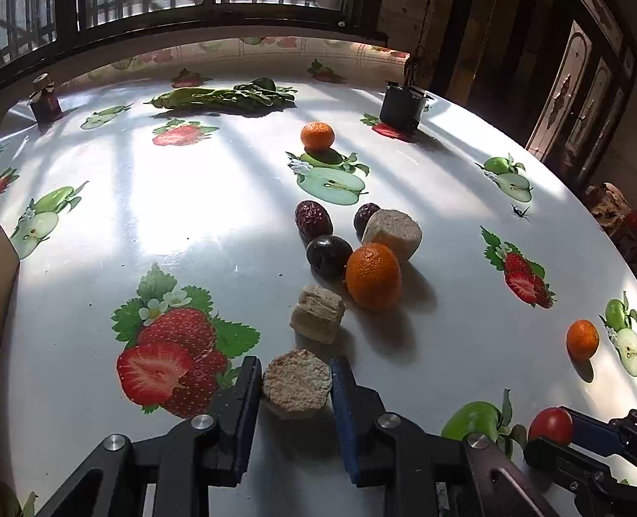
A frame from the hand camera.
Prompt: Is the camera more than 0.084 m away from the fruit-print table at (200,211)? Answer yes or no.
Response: Yes

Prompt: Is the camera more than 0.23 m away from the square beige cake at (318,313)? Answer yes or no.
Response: No

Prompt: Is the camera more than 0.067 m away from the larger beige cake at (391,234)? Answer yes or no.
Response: Yes

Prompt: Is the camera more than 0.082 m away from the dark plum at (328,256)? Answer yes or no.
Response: Yes

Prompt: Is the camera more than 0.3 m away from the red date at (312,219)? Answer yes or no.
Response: No

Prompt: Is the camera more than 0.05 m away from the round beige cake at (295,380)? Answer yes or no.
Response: Yes

